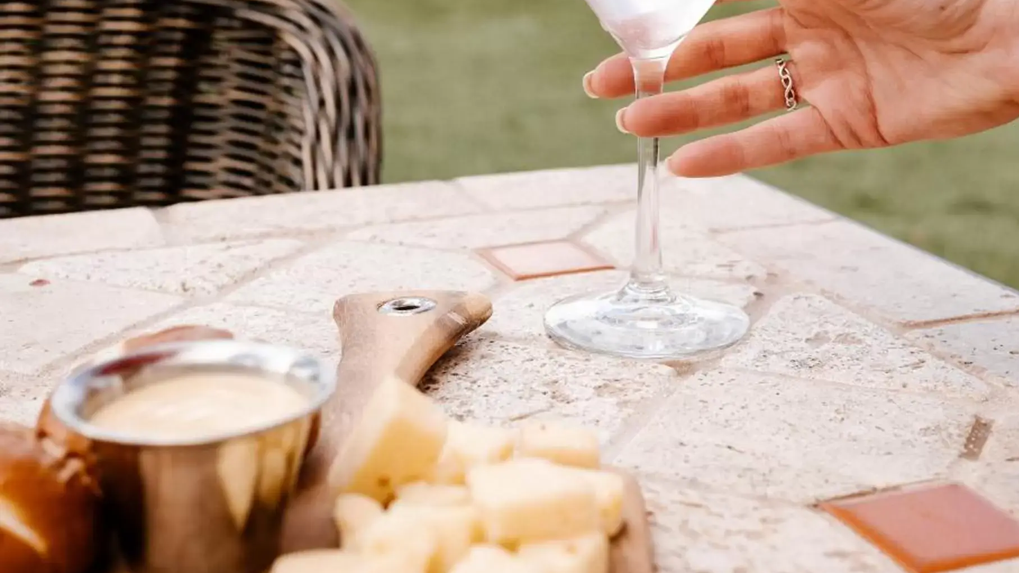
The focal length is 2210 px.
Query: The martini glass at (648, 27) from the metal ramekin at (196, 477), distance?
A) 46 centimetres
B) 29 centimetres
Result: B
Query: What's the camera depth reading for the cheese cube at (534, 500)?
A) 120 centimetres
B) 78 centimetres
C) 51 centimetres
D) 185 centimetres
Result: C
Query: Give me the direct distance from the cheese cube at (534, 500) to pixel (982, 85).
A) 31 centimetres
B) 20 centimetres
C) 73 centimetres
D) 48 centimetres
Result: A
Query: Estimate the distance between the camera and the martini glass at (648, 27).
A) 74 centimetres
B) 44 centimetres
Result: A
